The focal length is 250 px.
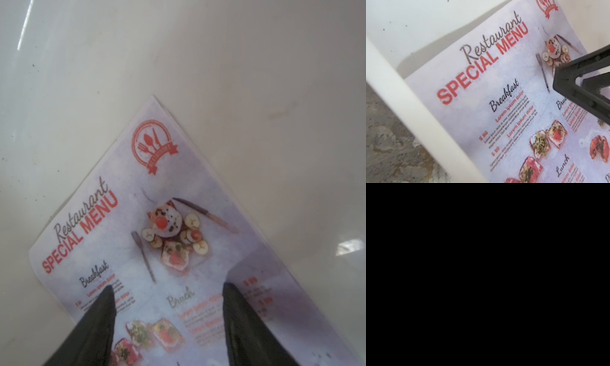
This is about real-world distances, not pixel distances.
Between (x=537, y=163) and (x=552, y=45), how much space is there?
8.6cm

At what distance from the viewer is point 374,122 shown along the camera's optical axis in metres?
0.149

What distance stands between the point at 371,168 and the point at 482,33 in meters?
0.095

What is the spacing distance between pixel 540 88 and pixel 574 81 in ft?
0.120

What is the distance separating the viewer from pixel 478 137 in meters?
0.161

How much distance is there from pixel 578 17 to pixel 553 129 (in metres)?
0.096

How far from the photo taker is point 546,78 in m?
0.187

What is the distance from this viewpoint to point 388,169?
149 millimetres

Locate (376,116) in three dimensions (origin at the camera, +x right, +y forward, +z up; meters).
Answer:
(-0.057, 0.150, -0.013)

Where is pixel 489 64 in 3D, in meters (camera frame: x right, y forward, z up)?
(0.003, 0.169, 0.017)

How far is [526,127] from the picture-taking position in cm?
17.5

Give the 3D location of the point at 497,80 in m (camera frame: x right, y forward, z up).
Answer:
(0.008, 0.170, 0.007)

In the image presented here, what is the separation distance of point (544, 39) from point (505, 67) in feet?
0.135

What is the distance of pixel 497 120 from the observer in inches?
6.59

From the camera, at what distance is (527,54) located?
18.2 cm

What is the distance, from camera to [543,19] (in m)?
0.191

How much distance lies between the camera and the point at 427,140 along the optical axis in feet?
0.281
